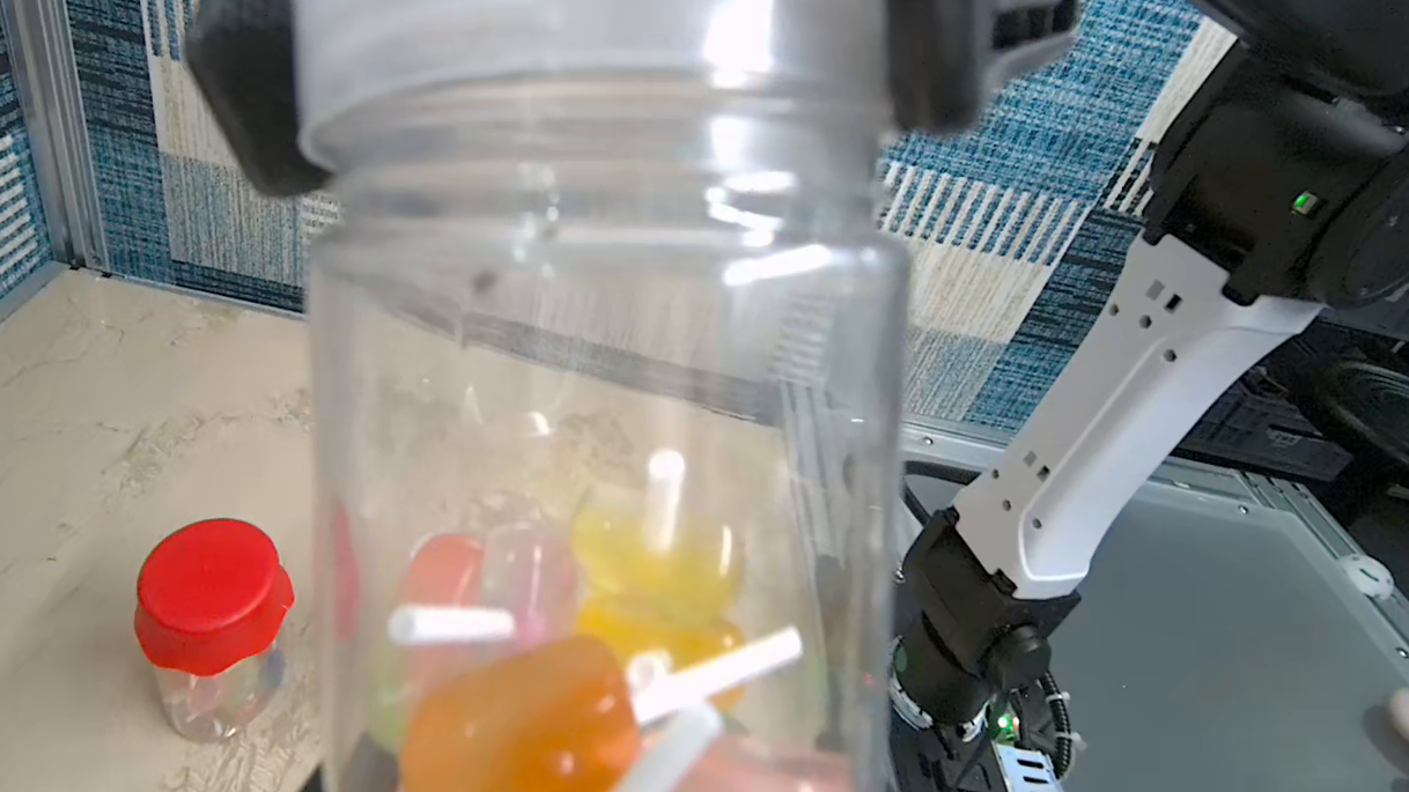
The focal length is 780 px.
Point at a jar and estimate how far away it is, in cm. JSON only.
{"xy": [639, 749], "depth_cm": 6.0}
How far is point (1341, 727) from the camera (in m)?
0.586
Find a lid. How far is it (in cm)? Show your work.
Position in the image: (215, 596)
Edge pixels: (176, 531), (239, 661)
Size in the image = sqrt((239 - 176)^2 + (661 - 531)^2) = 144 px
Actual size ≈ 7.0 cm
Depth = focal length * actual size / size in the image = 780 * 7.0 / 144 = 37.9 cm
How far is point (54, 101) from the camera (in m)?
0.655
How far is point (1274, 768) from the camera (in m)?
0.548
